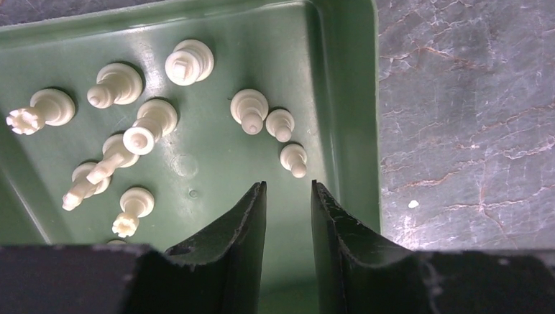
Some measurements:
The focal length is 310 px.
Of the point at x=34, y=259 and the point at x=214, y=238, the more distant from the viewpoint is the point at x=214, y=238.
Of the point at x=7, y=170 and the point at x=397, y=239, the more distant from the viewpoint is the point at x=397, y=239.
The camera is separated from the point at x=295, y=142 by 7.1 inches.
